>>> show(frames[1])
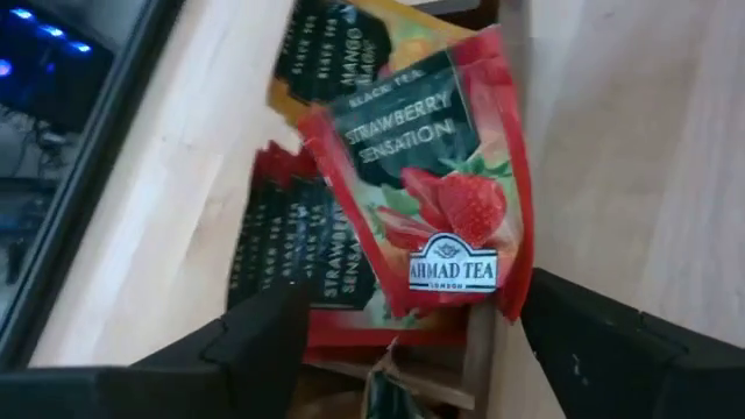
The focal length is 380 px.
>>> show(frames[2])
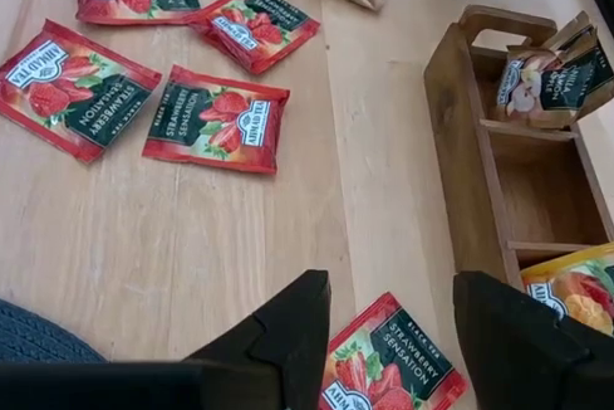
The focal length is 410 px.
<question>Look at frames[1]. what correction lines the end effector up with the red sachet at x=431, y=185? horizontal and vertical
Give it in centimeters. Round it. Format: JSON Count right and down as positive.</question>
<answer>{"right_cm": 0, "down_cm": -3}</answer>
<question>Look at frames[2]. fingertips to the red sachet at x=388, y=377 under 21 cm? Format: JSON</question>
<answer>{"answer": true}</answer>
